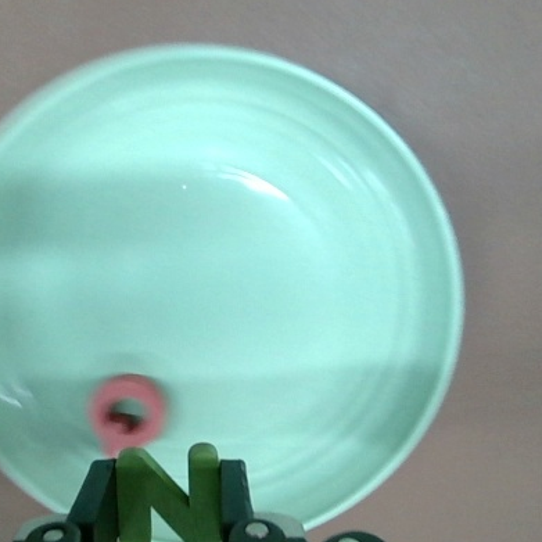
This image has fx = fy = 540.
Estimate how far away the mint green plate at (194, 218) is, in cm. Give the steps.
Physical size ≈ 17.5 cm
Opposite edges: (184, 479), (213, 47)
Size in pixels = sqrt((213 - 184)^2 + (479 - 47)^2) = 433 px
Distance = focal length * physical size / size in pixels = 540 * 17.5 / 433 = 21.8 cm
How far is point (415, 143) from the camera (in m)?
0.21
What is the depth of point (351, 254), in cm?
21.3
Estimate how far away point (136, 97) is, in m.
0.20
